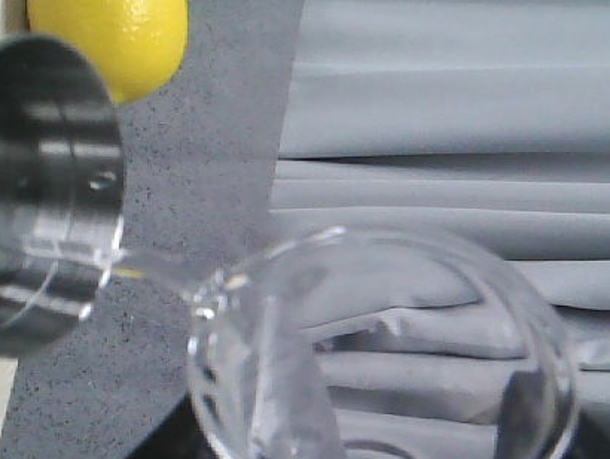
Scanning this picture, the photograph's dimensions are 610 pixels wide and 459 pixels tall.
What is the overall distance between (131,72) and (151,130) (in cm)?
16.3

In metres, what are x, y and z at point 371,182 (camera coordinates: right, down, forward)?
(0.062, -0.044, 0.685)

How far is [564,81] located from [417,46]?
0.529ft

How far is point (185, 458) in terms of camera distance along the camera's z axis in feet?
0.30

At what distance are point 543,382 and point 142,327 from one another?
1.327ft

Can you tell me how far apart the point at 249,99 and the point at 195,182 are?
0.12m

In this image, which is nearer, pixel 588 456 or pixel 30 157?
pixel 588 456

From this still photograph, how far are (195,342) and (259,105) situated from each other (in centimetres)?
58.6

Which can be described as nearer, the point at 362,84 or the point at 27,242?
the point at 27,242

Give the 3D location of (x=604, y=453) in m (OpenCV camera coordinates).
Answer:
(0.037, 0.027, 0.086)

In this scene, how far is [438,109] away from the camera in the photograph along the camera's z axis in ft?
2.27

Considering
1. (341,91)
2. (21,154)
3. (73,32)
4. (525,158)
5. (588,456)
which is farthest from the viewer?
(341,91)

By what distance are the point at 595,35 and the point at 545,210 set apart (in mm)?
222

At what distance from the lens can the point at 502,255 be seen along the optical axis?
0.64 meters

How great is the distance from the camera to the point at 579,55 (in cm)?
70.9

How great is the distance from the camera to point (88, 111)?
0.417 feet

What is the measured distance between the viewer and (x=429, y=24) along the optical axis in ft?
2.49

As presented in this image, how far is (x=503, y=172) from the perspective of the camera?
0.68m

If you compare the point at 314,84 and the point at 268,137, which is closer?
the point at 268,137

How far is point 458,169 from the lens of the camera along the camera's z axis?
700 millimetres

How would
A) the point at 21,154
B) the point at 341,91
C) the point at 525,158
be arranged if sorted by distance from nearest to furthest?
the point at 21,154 < the point at 525,158 < the point at 341,91

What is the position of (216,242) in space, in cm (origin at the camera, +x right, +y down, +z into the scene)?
(-7.0, 1.0, 59.1)

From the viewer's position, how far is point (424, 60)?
73.8cm
